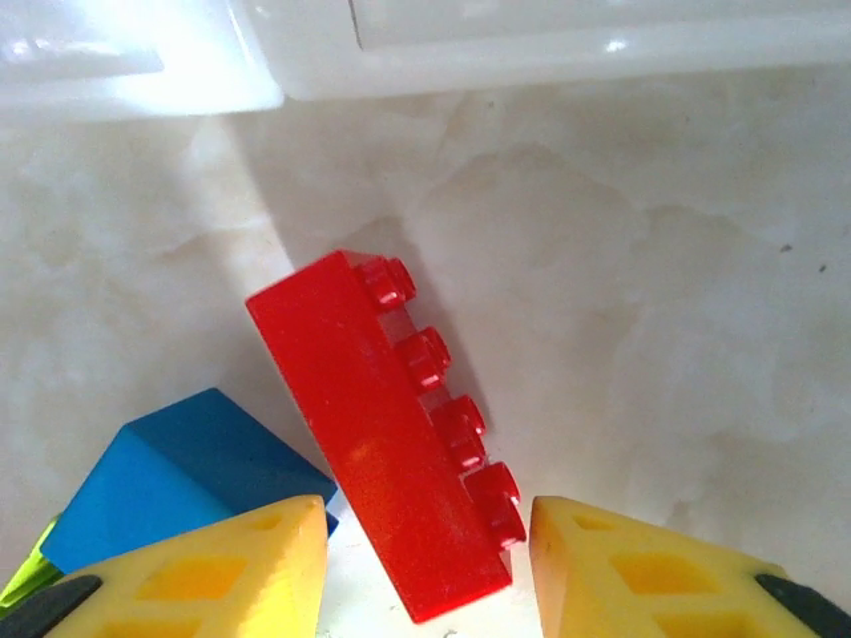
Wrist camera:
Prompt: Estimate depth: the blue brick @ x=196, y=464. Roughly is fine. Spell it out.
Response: ten centimetres

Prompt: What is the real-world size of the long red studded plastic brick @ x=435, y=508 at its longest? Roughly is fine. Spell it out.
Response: six centimetres

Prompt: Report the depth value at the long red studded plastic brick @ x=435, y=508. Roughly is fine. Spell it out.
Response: nine centimetres

